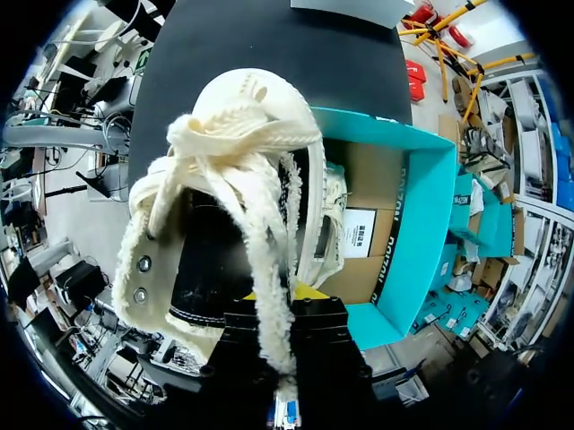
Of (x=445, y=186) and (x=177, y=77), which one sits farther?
(x=177, y=77)

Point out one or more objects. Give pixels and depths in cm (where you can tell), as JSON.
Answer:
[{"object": "shoebox", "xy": [408, 225], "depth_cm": 33.1}, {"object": "shoe", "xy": [229, 206]}]

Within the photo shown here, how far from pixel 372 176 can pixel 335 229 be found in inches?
6.27

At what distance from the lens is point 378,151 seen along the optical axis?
349mm

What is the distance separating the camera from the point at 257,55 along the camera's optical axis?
0.973 feet

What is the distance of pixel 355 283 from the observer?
0.411 m

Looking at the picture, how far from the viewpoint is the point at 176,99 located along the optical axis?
0.308m

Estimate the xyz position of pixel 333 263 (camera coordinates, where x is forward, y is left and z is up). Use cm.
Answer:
(30.1, -7.5, -8.4)

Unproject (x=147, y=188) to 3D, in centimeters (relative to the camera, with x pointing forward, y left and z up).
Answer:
(7.6, 7.1, 1.3)

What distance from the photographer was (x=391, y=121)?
0.192 meters

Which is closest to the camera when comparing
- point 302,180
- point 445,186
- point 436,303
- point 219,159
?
point 219,159

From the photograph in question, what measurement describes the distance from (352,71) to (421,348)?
231.8cm

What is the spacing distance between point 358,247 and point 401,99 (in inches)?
14.60

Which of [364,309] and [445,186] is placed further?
[364,309]

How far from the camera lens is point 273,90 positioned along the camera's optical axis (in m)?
0.090

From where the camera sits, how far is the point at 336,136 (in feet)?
1.049

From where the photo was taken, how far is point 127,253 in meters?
0.067

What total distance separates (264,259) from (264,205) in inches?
0.81
